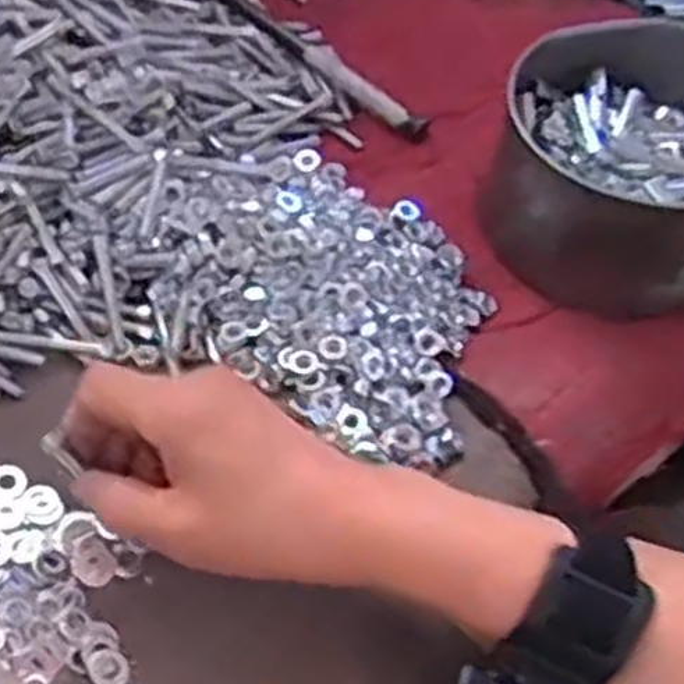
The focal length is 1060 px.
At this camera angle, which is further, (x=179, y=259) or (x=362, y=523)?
(x=179, y=259)

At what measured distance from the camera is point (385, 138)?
0.643 meters

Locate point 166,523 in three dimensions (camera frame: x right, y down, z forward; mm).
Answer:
(-63, 66, 374)

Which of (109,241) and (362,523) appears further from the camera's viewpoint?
(109,241)

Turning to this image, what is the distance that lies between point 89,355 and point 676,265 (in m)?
0.290

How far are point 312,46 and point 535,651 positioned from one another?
420mm

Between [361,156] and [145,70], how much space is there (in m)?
0.139

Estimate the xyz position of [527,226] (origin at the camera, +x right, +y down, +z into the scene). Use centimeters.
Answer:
(9.0, -5.7, 56.1)

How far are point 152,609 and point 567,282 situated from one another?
0.915 ft

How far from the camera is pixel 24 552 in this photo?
0.430 meters

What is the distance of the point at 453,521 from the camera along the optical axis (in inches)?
15.21

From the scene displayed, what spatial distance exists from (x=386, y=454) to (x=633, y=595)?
0.136 metres

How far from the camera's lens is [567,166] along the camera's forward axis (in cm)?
57.7

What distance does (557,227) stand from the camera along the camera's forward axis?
1.803 feet

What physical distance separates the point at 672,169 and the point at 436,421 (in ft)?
0.638

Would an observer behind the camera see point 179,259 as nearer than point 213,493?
No

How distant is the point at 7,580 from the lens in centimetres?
41.6

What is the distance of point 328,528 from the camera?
0.375 meters

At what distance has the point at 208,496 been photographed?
14.66 inches

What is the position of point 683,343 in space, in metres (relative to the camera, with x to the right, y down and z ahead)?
(0.172, 0.002, 0.582)

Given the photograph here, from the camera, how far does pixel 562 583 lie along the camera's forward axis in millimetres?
376
